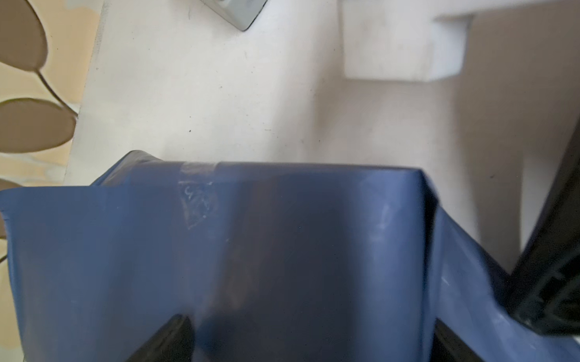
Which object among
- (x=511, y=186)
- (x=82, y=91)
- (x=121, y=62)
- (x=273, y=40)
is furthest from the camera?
(x=82, y=91)

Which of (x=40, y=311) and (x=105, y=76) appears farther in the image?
(x=105, y=76)

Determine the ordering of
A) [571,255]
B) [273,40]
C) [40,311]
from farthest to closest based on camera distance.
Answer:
[273,40], [40,311], [571,255]

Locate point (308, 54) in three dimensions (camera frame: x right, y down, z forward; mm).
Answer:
(14, -84, 186)

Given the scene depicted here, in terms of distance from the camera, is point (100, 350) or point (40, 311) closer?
point (100, 350)

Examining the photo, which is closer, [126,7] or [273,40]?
[273,40]

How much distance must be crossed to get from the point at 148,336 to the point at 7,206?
141 mm

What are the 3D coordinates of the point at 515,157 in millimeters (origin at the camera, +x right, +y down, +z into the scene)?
(103, -10, 112)

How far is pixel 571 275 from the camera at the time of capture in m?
0.070

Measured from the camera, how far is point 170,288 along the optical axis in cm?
10.6

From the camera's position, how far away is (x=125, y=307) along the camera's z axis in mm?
120

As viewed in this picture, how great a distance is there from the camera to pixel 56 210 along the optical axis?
153mm

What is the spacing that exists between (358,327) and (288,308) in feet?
0.069

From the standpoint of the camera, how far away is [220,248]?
95 millimetres

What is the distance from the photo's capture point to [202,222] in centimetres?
10.1

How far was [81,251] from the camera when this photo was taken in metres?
0.142

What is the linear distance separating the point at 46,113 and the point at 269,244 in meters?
0.460

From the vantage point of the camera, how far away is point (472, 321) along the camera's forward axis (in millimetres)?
104

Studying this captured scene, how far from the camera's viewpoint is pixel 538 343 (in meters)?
0.095

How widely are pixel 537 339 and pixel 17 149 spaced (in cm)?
53.7

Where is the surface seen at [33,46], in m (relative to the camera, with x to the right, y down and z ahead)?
(-0.338, -0.166, 0.372)

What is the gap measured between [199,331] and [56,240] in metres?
0.113

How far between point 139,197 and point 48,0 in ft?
1.413
